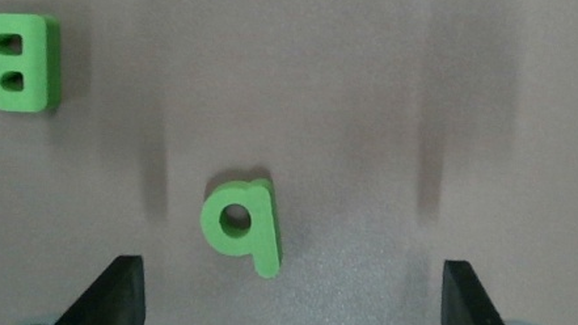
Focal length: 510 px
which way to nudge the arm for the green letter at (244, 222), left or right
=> left
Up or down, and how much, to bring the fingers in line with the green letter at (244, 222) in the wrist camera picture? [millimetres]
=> 16 up
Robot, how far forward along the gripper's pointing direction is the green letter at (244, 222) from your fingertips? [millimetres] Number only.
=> 13
